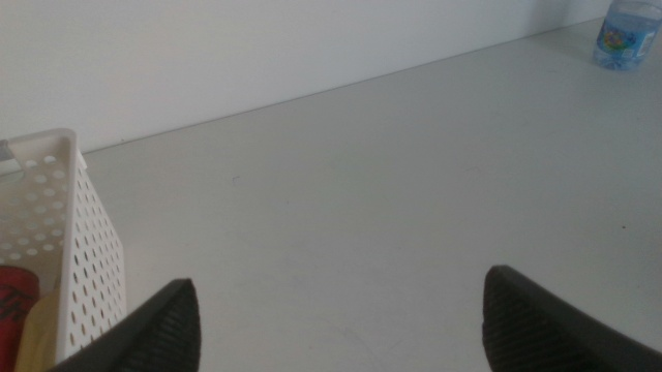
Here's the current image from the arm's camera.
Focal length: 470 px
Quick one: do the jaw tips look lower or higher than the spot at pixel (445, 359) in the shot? The jaw tips are higher in the shot.
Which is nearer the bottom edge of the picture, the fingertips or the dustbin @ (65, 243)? The fingertips are nearer the bottom of the picture than the dustbin @ (65, 243).
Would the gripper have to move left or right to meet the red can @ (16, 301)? Left, that's it.
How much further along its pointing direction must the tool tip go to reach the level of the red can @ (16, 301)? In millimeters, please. Around 222 mm forward.
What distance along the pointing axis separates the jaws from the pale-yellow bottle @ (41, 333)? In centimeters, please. Something like 18.9 cm.
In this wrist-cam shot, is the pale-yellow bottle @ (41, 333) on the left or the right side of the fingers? Easy: left.
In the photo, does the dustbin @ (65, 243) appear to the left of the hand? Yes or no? Yes.
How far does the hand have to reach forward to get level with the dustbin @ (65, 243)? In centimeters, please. 18.1 cm more.
